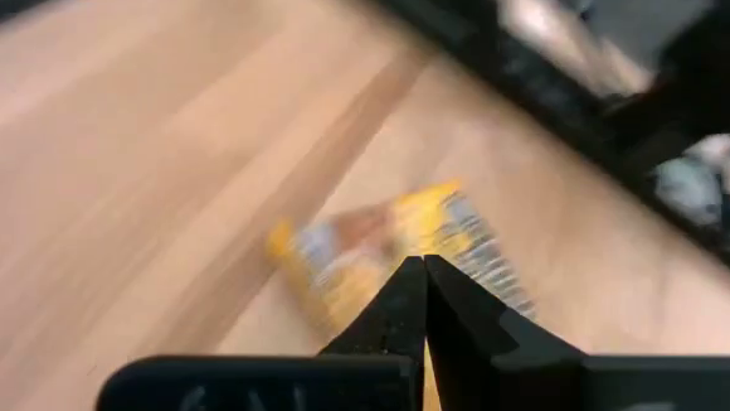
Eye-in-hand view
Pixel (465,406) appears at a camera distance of 69 millimeters.
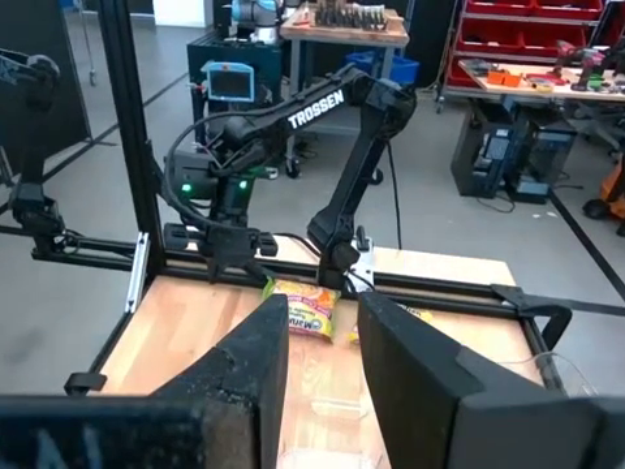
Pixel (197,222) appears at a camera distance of 599 millimeters.
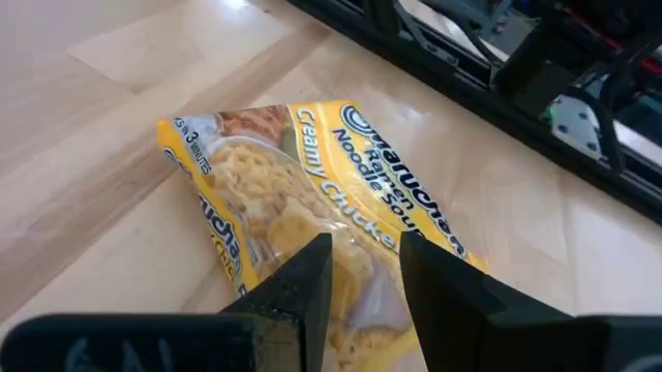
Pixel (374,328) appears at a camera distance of 119 millimeters.
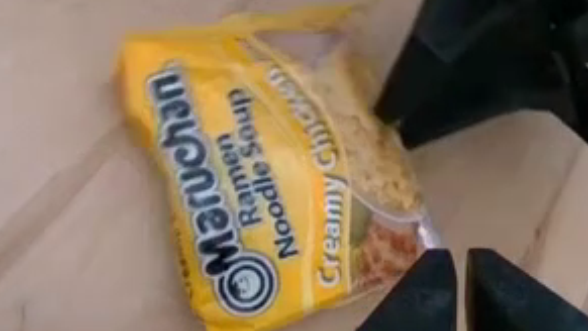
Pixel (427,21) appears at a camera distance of 263 millimeters.
